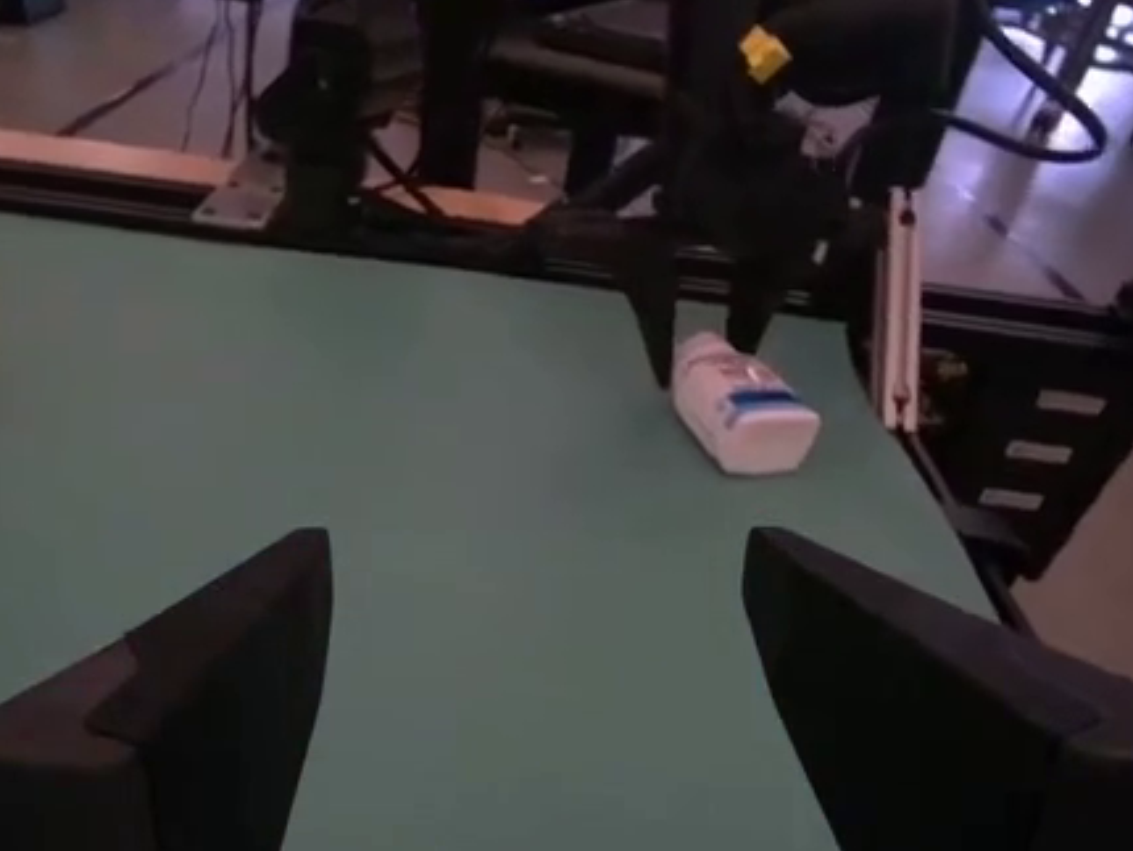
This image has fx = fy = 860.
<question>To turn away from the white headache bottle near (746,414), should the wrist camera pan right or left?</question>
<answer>Left.</answer>
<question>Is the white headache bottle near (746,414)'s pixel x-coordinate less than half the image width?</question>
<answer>No.</answer>
